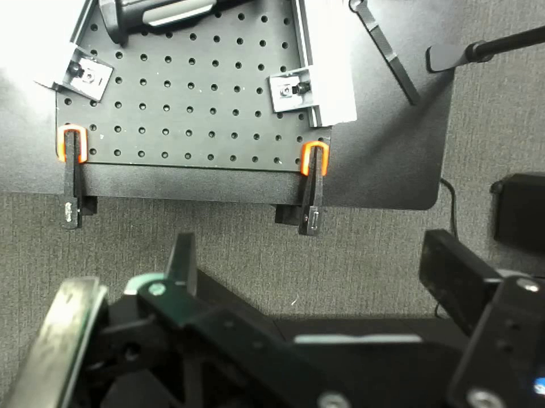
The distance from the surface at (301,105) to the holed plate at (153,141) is 172mm.
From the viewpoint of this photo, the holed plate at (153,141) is 454mm away.
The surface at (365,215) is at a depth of 1386mm.
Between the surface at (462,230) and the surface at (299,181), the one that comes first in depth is the surface at (299,181).
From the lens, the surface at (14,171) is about 429mm away.
